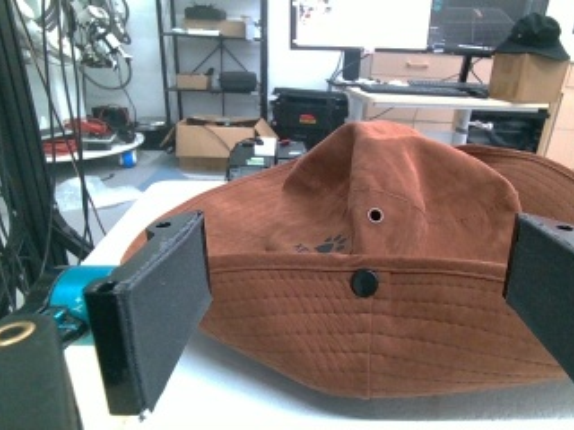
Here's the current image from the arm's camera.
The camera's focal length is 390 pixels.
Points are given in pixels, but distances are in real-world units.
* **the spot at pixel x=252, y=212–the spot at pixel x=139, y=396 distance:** 291 mm
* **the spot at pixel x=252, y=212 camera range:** 358 mm
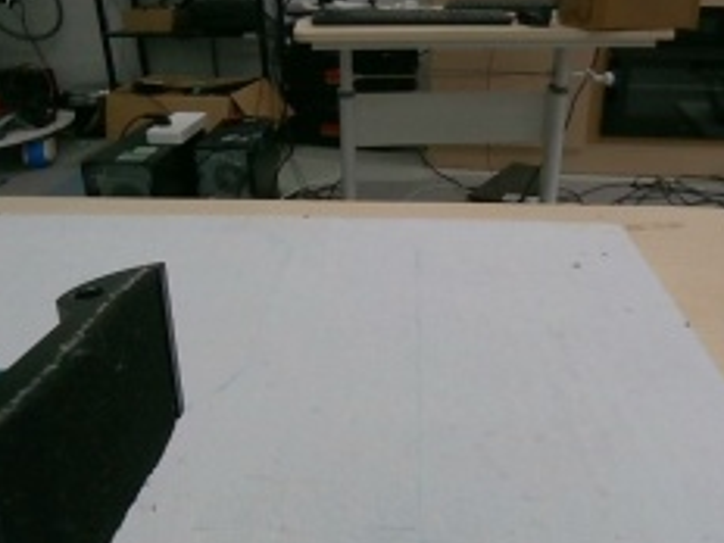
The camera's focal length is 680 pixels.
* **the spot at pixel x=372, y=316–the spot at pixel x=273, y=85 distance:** 2685 mm
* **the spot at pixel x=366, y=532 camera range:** 200 mm
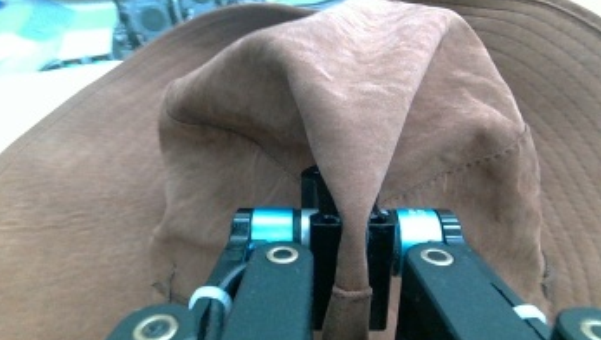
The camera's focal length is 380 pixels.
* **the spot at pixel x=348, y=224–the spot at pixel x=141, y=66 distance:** 220 mm
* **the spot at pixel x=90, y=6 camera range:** 2050 mm
